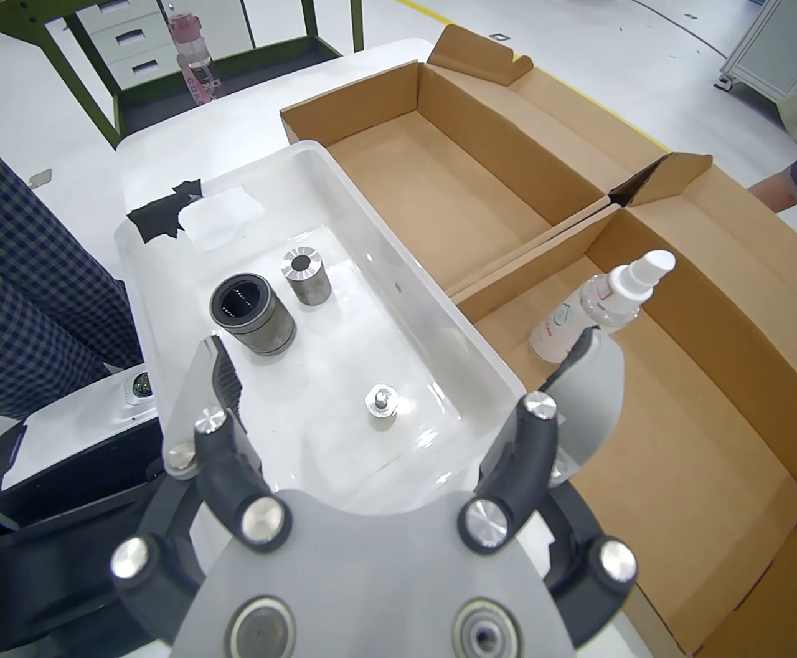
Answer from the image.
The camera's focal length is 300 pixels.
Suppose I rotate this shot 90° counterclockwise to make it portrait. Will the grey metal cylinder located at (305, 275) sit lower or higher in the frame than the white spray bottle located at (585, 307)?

lower

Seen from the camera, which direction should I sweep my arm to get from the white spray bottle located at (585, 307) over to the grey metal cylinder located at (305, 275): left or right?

left

